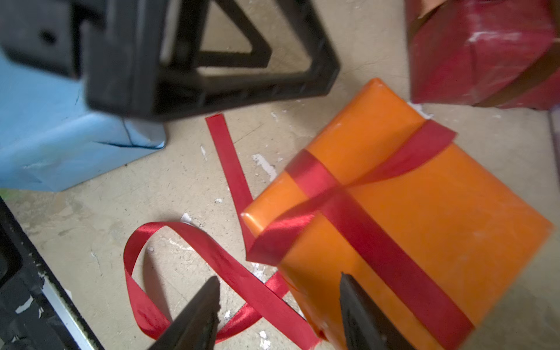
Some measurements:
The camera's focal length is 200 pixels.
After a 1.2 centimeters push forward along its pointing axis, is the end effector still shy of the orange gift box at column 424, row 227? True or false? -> true
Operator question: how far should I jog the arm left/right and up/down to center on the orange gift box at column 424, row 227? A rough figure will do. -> Shift it 9 centimeters right and 1 centimeter up.
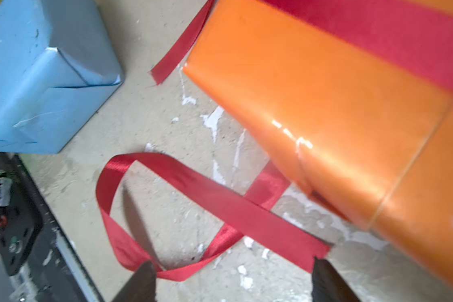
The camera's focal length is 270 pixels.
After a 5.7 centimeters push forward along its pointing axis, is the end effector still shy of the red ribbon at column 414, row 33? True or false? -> false
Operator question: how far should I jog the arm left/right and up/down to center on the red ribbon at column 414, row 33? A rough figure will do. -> Shift it 6 centimeters right and 7 centimeters up.
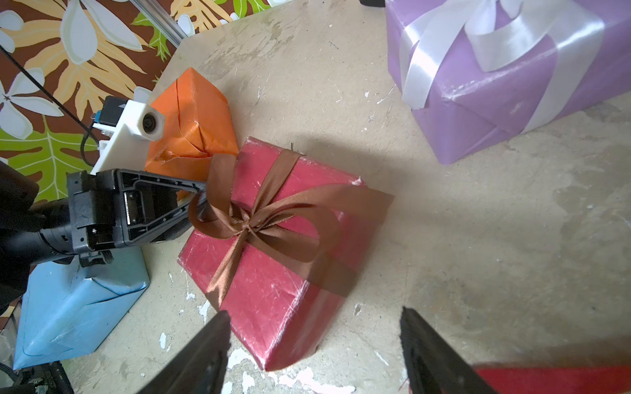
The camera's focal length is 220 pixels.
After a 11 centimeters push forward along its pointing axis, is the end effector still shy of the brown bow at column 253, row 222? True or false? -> false
